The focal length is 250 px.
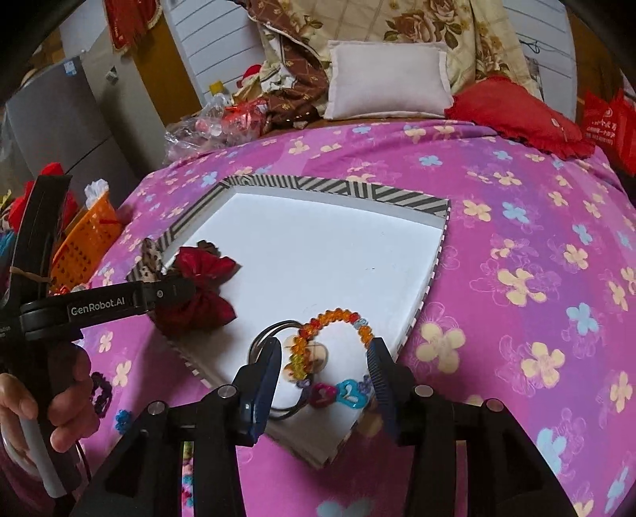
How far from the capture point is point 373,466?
0.12m

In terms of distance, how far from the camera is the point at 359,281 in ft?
0.67

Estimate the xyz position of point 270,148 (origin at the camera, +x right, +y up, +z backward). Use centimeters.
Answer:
(-11.5, 30.9, -49.5)

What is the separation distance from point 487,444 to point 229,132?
0.92m

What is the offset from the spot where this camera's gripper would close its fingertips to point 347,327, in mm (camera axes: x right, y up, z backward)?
(19, 3, -52)

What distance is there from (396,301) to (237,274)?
6.32 inches

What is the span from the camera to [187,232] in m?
0.32

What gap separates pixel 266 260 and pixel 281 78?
0.81 m

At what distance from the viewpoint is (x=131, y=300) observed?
106 millimetres

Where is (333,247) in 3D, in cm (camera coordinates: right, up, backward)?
(1.3, 3.4, -23.5)

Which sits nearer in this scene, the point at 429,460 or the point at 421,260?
the point at 429,460

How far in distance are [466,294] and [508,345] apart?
5.5cm

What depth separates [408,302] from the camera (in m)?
0.18

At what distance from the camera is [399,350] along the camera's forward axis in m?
0.14

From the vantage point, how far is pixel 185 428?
0.06 meters

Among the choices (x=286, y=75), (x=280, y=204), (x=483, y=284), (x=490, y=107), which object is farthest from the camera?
(x=286, y=75)

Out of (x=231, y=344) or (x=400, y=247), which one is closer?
(x=231, y=344)

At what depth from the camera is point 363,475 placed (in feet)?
0.38

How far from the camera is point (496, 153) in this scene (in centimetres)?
29.9

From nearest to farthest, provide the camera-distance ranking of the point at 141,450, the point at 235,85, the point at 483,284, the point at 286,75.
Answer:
the point at 141,450 → the point at 483,284 → the point at 286,75 → the point at 235,85

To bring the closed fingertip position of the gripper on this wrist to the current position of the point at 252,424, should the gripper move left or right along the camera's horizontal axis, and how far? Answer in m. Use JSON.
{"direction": "left", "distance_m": 0.023}

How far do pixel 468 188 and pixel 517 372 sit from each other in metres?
0.23

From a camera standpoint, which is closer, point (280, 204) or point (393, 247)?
point (393, 247)

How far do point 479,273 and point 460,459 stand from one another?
150 millimetres

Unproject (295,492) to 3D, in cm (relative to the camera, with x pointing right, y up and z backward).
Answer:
(-1.6, -13.5, -11.5)

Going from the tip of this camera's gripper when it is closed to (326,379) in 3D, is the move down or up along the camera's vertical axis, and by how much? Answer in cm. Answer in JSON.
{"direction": "down", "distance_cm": 3.0}

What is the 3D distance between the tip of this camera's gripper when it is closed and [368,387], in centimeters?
4.5
